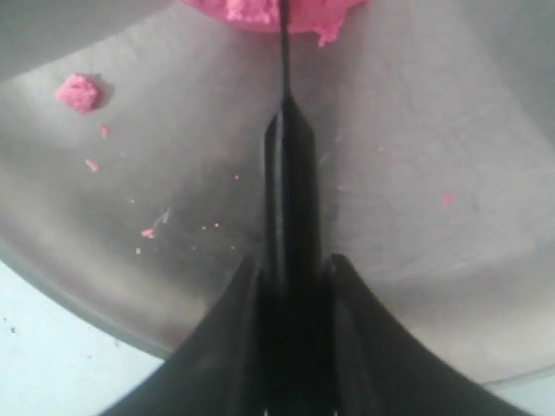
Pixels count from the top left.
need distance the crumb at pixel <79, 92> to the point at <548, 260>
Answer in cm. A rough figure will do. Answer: Around 13 cm.
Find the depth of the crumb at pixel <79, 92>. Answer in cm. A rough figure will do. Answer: Around 13 cm.
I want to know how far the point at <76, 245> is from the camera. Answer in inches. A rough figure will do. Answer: Around 5 in.
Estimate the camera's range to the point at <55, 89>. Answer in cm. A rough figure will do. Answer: Around 13 cm.
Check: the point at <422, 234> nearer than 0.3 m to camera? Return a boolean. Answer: True
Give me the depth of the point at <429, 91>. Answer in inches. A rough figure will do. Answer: Around 5 in.
